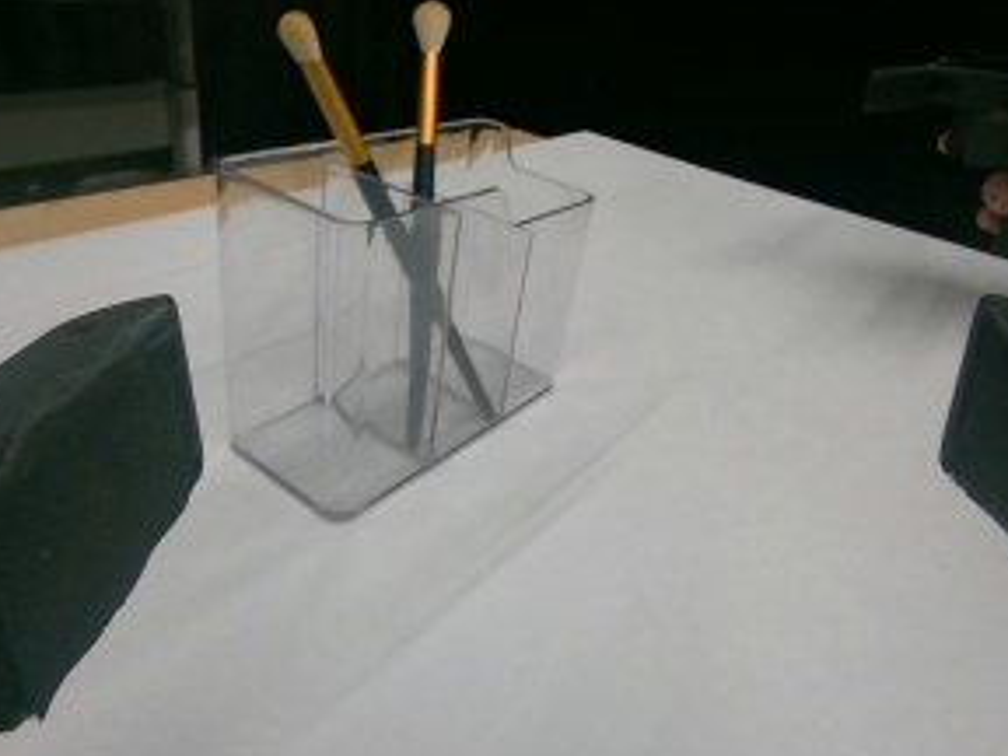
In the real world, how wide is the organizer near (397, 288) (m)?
Around 0.130 m

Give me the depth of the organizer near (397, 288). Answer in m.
Around 0.215 m

